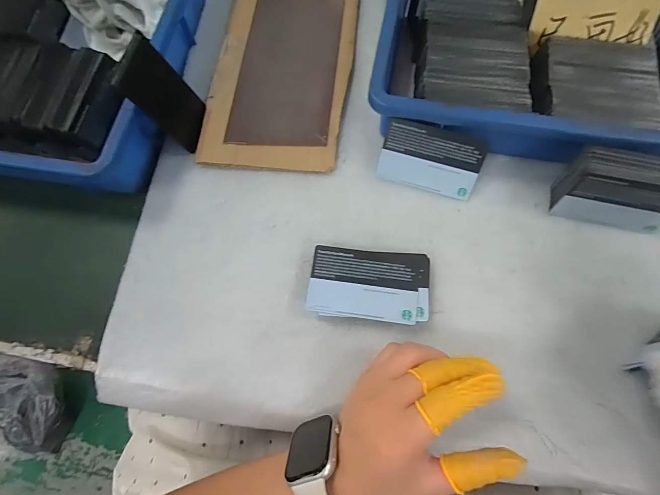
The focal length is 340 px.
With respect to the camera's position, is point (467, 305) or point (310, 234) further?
point (310, 234)

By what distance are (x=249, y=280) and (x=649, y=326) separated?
1.051 ft

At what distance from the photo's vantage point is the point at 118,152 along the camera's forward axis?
0.899 ft

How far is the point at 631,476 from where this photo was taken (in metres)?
0.246

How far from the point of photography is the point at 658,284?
10.93 inches

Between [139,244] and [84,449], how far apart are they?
955 millimetres

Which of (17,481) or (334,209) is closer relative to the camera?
(334,209)

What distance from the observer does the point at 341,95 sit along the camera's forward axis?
0.338 metres

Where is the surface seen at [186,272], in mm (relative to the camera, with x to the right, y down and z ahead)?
(-123, 22, 295)

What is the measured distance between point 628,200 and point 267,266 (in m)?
0.291

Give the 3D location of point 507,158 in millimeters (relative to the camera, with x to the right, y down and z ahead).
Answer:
(163, -82, 315)

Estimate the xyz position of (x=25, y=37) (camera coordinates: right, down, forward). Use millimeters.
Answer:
(-272, -187, 307)

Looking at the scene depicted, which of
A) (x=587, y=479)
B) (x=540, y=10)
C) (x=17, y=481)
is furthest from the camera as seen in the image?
(x=17, y=481)

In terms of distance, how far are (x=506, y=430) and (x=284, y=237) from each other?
0.229 meters

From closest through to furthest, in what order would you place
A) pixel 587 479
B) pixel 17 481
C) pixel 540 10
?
pixel 587 479
pixel 540 10
pixel 17 481

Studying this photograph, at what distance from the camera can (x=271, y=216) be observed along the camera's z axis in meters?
0.311

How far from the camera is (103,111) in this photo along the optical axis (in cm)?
30.2

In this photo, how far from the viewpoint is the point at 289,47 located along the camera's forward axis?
355 mm

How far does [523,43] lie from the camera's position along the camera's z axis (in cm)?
28.6

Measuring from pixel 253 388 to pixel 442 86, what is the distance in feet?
0.925

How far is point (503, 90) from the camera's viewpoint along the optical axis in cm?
27.3

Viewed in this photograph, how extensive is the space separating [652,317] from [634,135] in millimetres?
141

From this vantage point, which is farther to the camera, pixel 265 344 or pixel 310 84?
pixel 310 84
